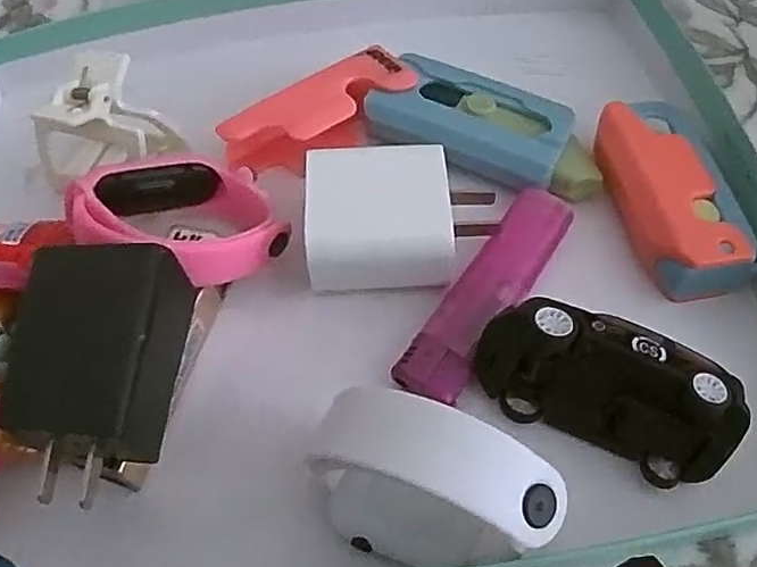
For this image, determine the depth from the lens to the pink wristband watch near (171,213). 23.4 centimetres
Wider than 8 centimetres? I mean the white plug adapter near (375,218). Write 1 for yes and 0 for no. 0
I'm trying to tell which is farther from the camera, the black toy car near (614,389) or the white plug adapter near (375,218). the white plug adapter
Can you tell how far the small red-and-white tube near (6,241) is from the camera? 21.8 centimetres
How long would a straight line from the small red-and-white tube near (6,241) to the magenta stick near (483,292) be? 15.5 centimetres
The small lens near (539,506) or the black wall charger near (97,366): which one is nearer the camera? the small lens
